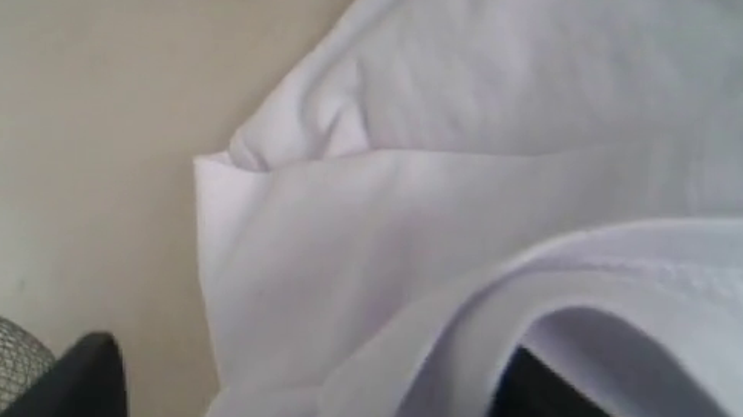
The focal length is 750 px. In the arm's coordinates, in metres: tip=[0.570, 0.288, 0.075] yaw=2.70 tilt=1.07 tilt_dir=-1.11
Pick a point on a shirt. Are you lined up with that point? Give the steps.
Shirt: at (486, 151)
Going straight down, the gripper lands at: (553, 379)
Error right in the picture ≈ -0.014 m
Error up in the picture ≈ 0.053 m
Picture right, in the arm's axes = (cos(yaw), sin(yaw)) = (cos(2.70), sin(2.70)) = (-0.904, 0.427)
Picture up, in the arm's axes = (-sin(yaw), cos(yaw)) = (-0.427, -0.904)
Move = error right × picture right + error up × picture up = -0.014 × (-0.904, 0.427) + 0.053 × (-0.427, -0.904) = (-0.010, -0.054) m
Goal = tip + move = (0.570, 0.288) + (-0.010, -0.054) = (0.560, 0.234) m
Length of the move = √((-0.010)² + (-0.054)²) = 0.055 m
Lined up (within 0.02 m)? 0.055 ≥ 0.02, so no
